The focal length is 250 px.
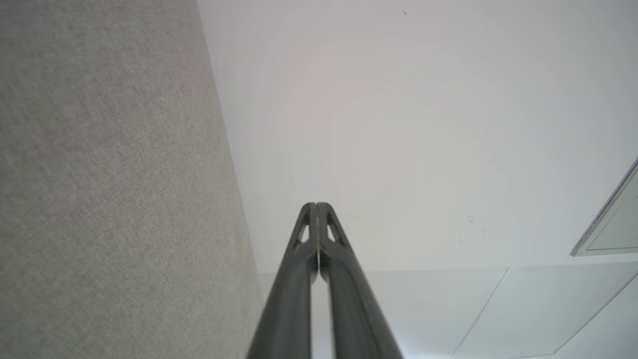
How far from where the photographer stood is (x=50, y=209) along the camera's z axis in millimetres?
129

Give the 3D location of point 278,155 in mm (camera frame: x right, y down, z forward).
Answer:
(-95, -36, 615)

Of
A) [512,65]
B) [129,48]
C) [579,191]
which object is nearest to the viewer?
[129,48]

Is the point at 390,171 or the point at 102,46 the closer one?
the point at 102,46

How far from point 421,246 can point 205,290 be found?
61.9cm

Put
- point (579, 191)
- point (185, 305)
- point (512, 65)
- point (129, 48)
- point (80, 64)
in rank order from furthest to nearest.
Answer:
point (579, 191)
point (512, 65)
point (185, 305)
point (129, 48)
point (80, 64)

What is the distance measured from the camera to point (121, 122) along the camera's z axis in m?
0.178

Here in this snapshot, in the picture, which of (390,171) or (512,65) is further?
(390,171)

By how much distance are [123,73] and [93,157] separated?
69mm

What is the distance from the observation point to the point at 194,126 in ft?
0.923

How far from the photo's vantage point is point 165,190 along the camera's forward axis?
0.224 metres

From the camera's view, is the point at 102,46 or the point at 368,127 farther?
the point at 368,127

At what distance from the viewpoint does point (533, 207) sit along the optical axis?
1.988ft

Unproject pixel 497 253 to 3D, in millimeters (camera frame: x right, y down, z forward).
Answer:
(528, 243, 705)

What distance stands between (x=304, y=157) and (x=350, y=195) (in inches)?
6.22

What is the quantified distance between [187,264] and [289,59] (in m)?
0.412

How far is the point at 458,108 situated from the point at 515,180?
245 mm

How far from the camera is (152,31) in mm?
215

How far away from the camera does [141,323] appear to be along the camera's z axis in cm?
19.2

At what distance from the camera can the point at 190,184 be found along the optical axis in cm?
26.8

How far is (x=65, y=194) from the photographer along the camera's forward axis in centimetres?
13.7

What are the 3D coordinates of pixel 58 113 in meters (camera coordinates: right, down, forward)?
(-0.147, -0.032, 0.133)

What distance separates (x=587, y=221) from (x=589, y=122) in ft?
1.059
